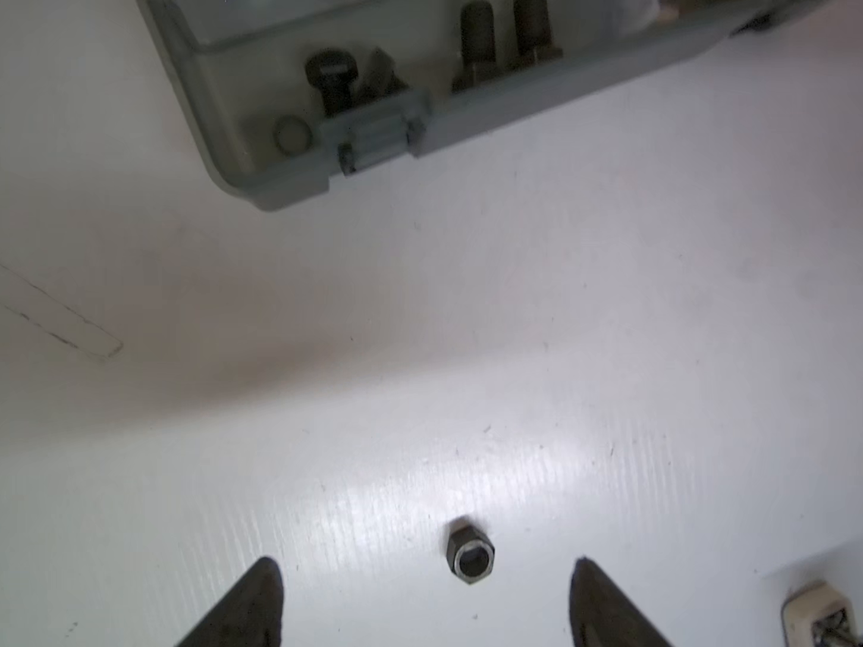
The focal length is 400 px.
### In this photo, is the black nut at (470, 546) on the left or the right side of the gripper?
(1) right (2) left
(1)

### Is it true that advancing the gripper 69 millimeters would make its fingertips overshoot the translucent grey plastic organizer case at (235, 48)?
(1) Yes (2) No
(2)

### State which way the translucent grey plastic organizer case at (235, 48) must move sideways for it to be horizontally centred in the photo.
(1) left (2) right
(2)

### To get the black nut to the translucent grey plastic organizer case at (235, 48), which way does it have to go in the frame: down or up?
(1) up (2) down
(1)

